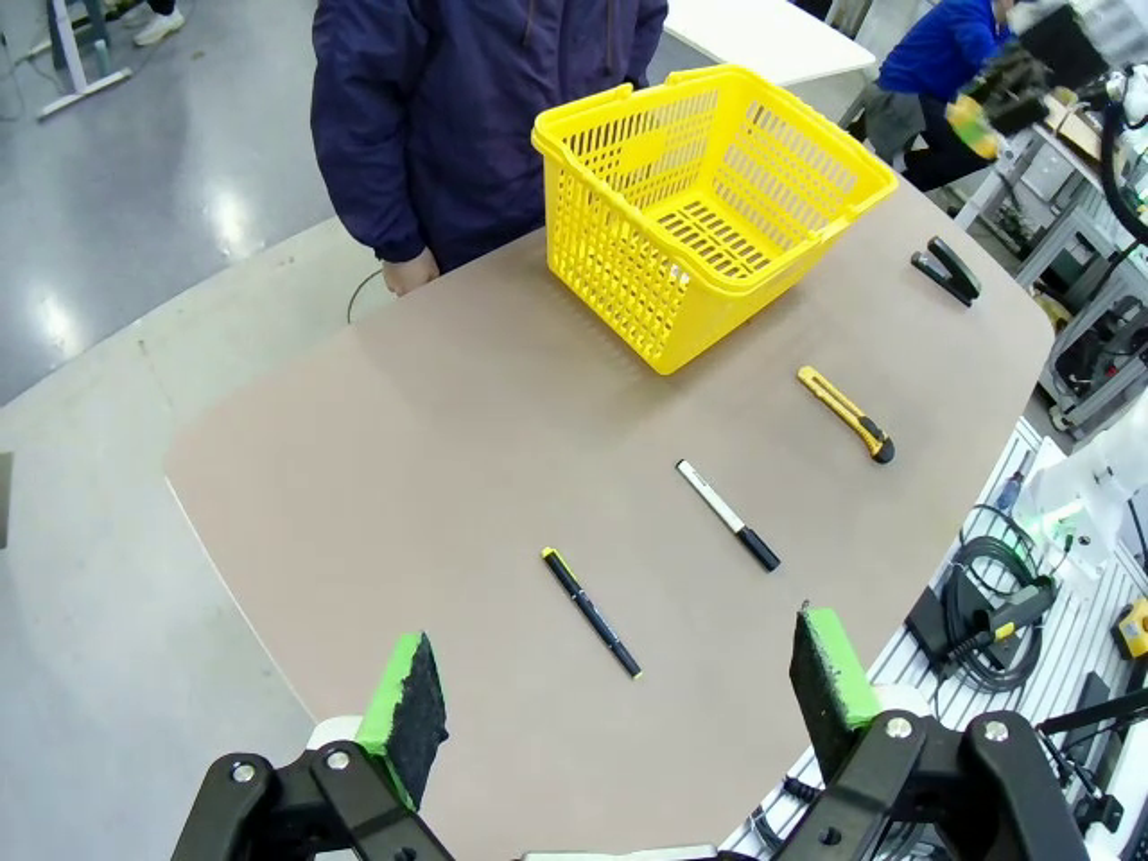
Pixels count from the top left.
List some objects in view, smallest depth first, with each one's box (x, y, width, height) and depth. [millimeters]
1. black and yellow pen: [542, 547, 100, 131], 545 mm
2. black and white marker: [676, 459, 104, 113], 585 mm
3. yellow utility knife: [798, 366, 97, 99], 667 mm
4. yellow plastic basket: [533, 66, 364, 307], 798 mm
5. black stapler: [911, 237, 70, 70], 862 mm

